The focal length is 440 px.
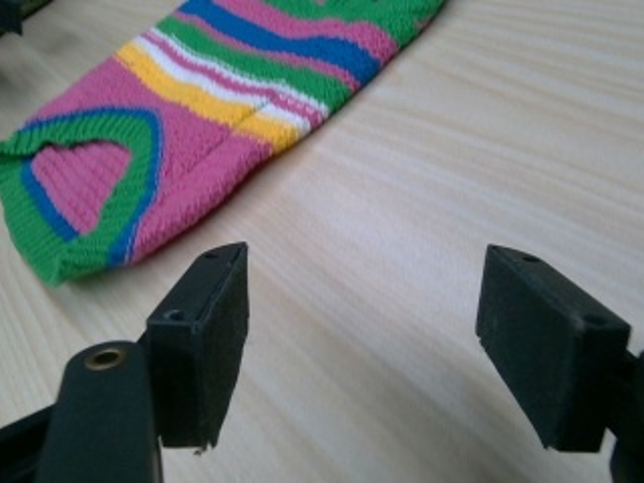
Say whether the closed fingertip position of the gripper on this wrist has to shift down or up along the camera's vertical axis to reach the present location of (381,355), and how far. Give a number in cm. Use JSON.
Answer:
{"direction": "down", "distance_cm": 2.7}

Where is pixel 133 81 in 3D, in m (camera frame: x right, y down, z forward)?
(-0.105, -0.090, 0.243)

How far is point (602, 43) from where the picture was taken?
170 mm

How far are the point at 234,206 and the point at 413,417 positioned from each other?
107mm

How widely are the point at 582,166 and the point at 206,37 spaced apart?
0.204 m

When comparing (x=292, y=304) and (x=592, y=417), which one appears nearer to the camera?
(x=592, y=417)

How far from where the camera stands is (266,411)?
0.431ft

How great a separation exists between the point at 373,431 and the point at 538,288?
0.219 feet

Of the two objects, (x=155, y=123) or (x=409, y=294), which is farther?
(x=155, y=123)

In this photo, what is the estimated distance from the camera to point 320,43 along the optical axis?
207mm

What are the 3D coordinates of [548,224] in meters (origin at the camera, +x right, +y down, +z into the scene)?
(0.071, -0.005, 0.137)

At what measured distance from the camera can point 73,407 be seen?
0.055 meters

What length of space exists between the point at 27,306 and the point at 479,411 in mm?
182

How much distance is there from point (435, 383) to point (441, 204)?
0.201 ft

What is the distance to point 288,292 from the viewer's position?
15.1 centimetres

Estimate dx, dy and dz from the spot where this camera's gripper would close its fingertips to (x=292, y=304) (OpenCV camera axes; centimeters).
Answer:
(-1.9, 1.5, 3.6)

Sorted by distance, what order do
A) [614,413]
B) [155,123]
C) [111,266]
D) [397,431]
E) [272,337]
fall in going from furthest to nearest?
1. [155,123]
2. [111,266]
3. [272,337]
4. [397,431]
5. [614,413]

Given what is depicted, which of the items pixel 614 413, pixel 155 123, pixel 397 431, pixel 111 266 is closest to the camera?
pixel 614 413

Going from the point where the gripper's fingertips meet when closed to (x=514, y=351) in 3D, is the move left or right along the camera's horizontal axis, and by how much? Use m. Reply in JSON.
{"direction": "right", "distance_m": 0.028}

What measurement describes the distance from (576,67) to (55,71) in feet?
1.031

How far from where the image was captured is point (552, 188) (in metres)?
0.143

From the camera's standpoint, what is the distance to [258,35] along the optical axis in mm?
232

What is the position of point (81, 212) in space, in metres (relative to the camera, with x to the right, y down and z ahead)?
(-0.111, -0.013, 0.200)

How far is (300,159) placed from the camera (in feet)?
0.601

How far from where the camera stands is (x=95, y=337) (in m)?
0.166

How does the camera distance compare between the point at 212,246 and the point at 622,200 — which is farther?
the point at 212,246

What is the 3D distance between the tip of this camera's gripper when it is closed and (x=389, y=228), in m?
0.045
